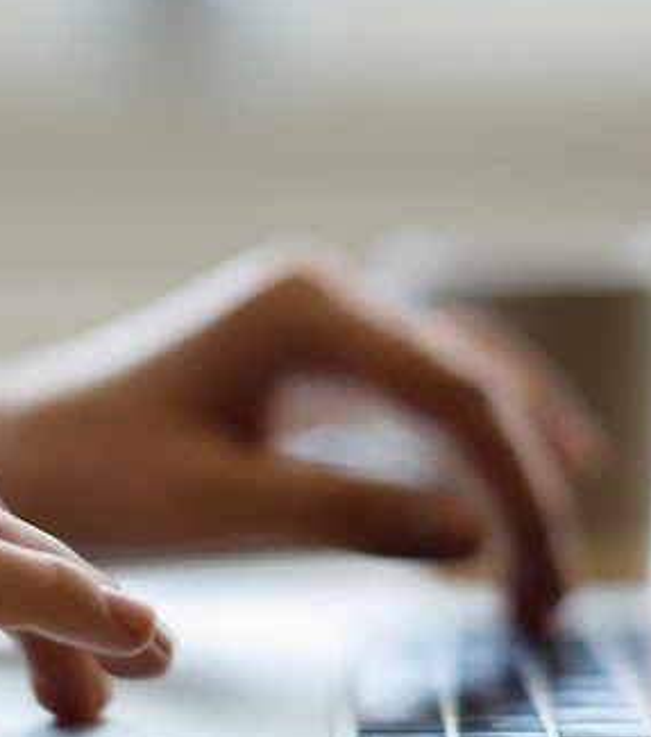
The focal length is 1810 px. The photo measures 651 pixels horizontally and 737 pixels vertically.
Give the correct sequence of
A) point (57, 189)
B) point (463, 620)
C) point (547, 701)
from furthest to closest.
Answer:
point (57, 189) → point (463, 620) → point (547, 701)

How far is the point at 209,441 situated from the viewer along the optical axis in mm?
720

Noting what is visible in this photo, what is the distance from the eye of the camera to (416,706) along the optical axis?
49cm

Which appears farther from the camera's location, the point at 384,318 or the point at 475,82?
the point at 475,82

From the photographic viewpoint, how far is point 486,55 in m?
1.45

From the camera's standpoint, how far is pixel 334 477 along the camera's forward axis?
70 centimetres

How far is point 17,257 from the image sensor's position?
4.49 ft

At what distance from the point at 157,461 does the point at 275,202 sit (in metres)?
0.69

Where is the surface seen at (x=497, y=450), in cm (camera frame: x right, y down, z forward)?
(6, 3, 67)

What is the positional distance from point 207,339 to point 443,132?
0.73m

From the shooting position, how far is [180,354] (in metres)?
0.73

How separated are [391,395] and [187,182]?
2.40ft

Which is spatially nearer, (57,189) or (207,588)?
(207,588)

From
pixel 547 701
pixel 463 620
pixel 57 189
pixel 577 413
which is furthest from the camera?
pixel 57 189

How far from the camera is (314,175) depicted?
1405mm

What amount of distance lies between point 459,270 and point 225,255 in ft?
1.85

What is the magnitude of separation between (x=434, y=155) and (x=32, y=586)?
1028 mm

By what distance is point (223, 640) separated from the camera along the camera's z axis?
0.60 m

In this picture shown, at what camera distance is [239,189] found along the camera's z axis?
1394mm

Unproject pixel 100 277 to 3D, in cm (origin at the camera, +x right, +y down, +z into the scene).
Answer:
(-17, -7, 133)

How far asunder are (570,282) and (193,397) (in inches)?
7.4

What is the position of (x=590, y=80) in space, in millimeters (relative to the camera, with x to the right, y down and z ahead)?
(208, -227, 1432)
